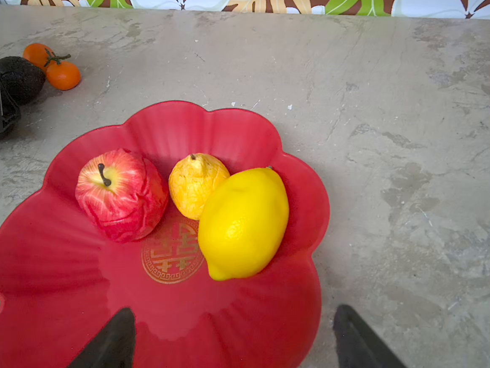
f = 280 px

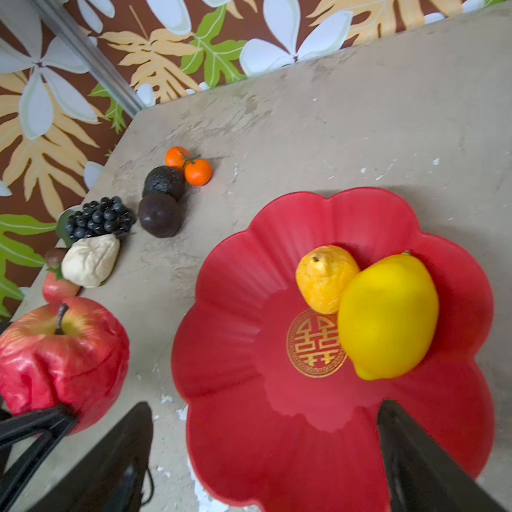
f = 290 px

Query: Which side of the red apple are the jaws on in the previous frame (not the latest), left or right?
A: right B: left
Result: A
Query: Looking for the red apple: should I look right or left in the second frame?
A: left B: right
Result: A
